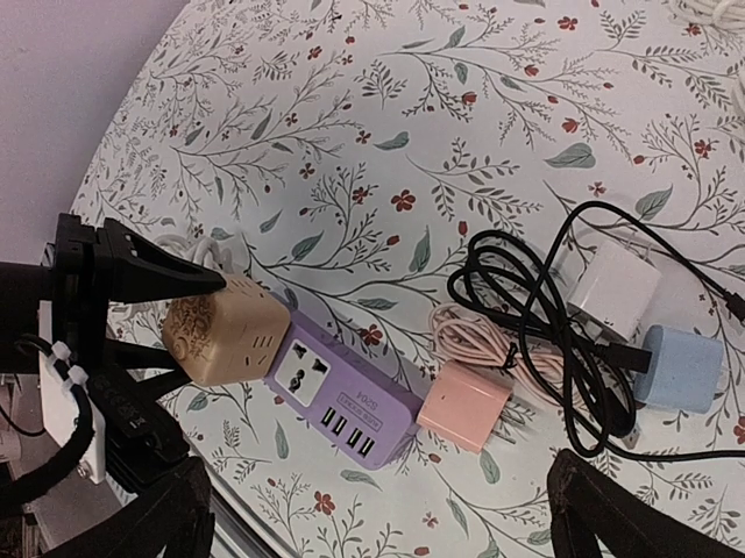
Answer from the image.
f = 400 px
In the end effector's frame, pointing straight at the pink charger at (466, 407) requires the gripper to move down.
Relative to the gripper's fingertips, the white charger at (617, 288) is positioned 5.1 inches right, 0.2 inches up and 4.0 inches forward.
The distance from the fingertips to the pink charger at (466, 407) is 5.0 inches.
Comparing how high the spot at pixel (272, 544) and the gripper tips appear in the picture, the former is lower.
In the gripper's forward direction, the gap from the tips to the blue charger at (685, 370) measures 2.3 inches.
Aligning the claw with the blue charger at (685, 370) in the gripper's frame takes 6.3 inches right and 0.9 inches down.
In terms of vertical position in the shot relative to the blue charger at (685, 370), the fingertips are further down.
